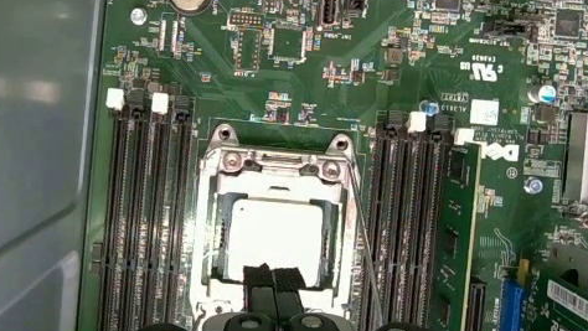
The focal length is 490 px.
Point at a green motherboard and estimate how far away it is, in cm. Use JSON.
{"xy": [413, 93], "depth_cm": 23.3}
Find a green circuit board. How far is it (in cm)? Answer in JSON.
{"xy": [447, 35], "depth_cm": 23.3}
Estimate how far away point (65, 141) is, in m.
0.21
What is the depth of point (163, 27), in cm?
23.5
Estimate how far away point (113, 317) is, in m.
0.23
